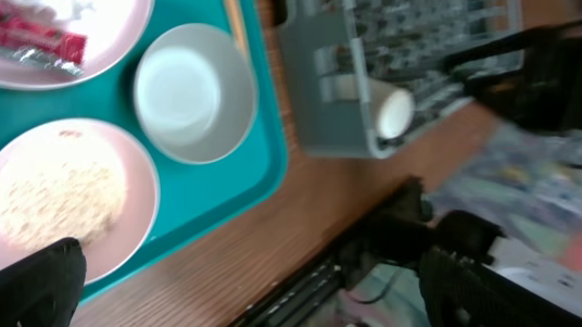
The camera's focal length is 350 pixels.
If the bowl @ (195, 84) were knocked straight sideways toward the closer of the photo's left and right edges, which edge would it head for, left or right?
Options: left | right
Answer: left
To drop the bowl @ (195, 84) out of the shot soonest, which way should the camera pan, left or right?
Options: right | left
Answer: right
